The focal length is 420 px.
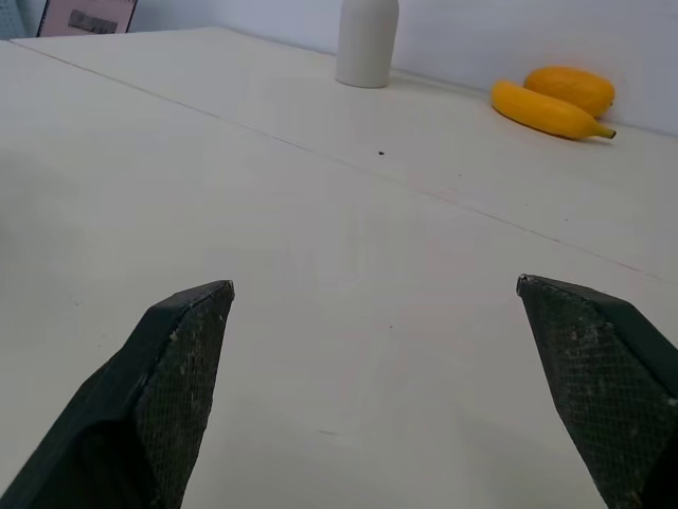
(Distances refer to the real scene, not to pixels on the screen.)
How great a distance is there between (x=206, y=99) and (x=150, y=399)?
437 millimetres

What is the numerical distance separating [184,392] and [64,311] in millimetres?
132

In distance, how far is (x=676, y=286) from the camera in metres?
0.231

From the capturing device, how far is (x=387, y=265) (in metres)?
0.222

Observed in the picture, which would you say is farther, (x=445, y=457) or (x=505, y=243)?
(x=505, y=243)

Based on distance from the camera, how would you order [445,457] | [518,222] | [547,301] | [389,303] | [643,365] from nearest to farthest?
1. [643,365]
2. [547,301]
3. [445,457]
4. [389,303]
5. [518,222]

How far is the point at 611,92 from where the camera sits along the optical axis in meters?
0.512

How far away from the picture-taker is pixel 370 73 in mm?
555

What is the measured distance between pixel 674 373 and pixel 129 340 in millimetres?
84

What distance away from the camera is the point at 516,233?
267 millimetres

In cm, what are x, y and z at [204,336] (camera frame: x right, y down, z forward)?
(-2.6, 1.6, 8.3)

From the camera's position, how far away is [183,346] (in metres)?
0.072

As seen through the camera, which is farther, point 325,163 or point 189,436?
point 325,163

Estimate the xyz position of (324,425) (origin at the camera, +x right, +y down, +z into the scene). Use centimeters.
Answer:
(-0.3, 5.3, 12.7)

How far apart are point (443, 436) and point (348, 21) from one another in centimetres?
53.9

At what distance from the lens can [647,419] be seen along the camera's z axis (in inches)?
2.38

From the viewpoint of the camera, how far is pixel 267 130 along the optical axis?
0.379m

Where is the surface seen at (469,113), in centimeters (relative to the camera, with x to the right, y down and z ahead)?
(16.6, -17.4, 51.0)

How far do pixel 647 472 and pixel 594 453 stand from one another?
0.039 ft

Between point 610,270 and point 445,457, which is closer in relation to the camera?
point 445,457

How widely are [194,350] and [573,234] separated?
0.888 ft

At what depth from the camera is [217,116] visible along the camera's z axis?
398 mm

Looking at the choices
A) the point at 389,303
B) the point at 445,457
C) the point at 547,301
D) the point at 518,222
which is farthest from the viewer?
the point at 518,222
